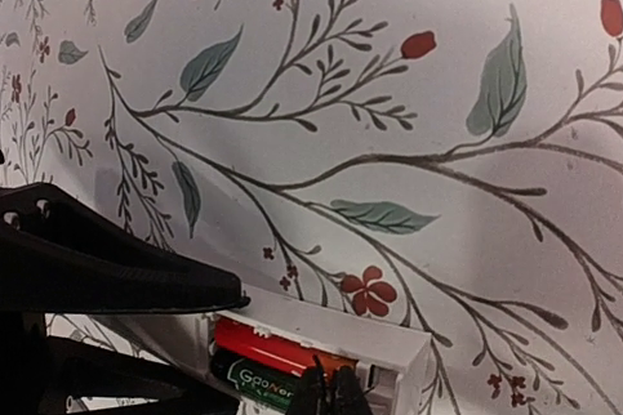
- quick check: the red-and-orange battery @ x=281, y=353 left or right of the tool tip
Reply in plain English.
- Measured against the claw, the red-and-orange battery @ x=281, y=353 lies left.
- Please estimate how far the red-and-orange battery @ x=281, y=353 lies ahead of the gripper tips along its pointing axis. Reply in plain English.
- Along the gripper's pointing direction, the red-and-orange battery @ x=281, y=353 lies ahead of the fingertips by 0.012 meters.
